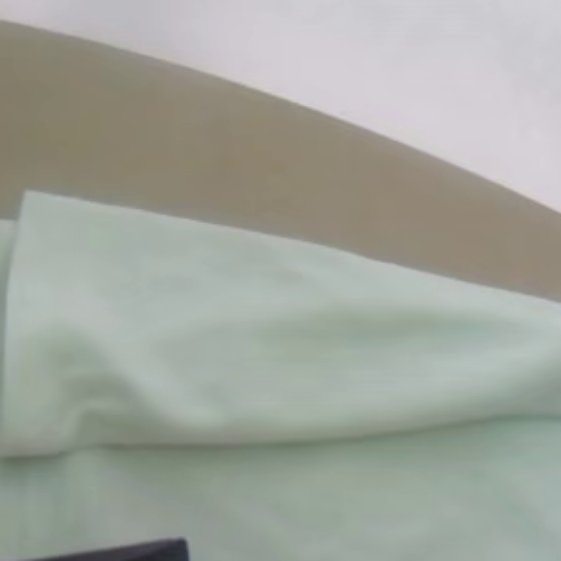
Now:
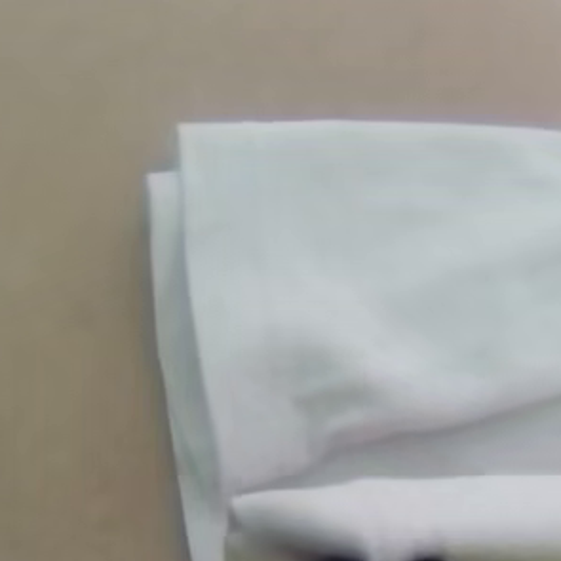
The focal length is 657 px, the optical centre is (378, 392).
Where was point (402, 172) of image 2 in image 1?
[183, 251]
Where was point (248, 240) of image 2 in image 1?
[56, 275]
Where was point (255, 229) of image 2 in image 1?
[63, 268]
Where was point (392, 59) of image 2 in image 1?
[202, 177]
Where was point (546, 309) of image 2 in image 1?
[280, 368]
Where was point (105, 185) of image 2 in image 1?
out of view
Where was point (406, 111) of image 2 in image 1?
[203, 216]
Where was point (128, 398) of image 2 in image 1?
out of view
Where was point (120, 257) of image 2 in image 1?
out of view
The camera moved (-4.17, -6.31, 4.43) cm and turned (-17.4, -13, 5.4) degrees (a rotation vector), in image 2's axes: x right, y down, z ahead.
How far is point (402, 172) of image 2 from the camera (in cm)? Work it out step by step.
Same point in image 1: (183, 251)
Lens distortion: too large to triangulate
Depth by eye ≈ 21.2 cm
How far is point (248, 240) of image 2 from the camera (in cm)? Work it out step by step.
Same point in image 1: (56, 275)
Lens distortion: too large to triangulate
Depth by eye ≈ 19.0 cm
